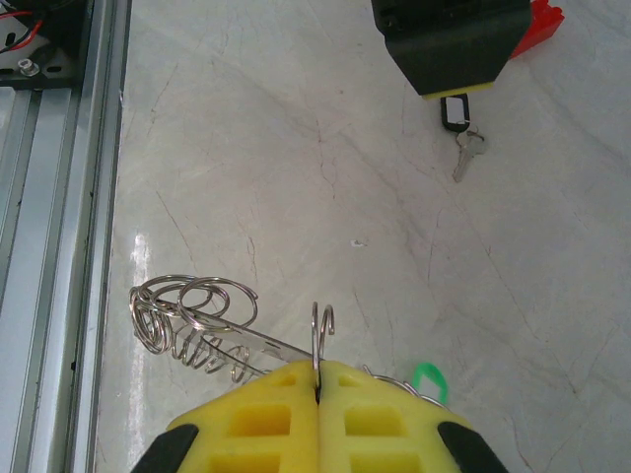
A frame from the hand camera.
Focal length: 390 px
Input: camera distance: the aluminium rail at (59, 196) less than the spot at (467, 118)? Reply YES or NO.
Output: YES.
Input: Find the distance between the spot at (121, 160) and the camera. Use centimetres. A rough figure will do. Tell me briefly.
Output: The spot at (121, 160) lies at roughly 28 centimetres from the camera.
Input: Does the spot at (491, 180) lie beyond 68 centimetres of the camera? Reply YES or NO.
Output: NO.
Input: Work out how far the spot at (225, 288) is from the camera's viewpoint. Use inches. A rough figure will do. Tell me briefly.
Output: From the lens, the spot at (225, 288) is about 10 inches away.
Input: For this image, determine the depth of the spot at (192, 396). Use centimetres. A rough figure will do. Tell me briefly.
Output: Relative to the camera, the spot at (192, 396) sits at a depth of 22 centimetres.
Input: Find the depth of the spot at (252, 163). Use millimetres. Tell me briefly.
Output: Along the camera's viewing axis, the spot at (252, 163) is 287 millimetres out.
